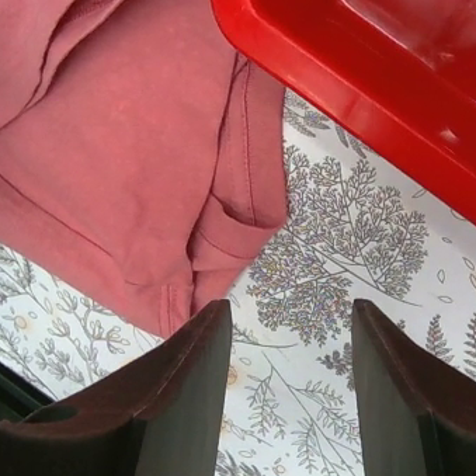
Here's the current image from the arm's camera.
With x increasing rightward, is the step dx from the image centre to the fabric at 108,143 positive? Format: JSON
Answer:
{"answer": "no"}
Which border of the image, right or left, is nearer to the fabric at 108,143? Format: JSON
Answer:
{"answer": "left"}
